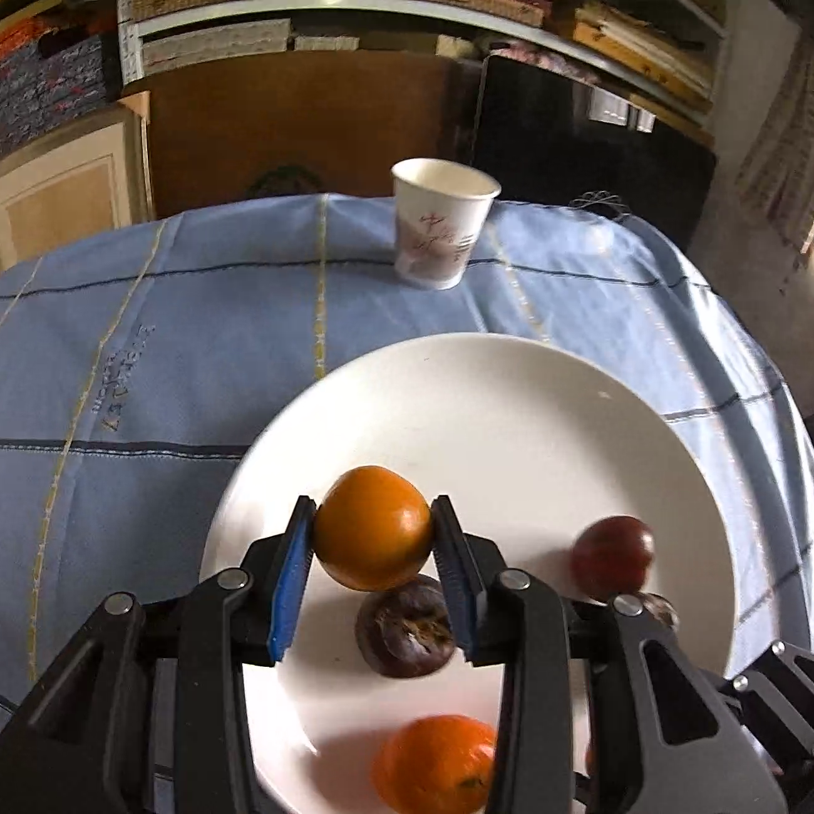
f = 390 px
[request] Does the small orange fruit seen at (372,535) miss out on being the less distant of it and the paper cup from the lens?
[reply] no
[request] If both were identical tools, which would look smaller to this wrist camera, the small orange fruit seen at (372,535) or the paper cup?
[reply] the paper cup
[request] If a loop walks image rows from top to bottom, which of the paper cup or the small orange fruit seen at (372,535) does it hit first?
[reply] the paper cup
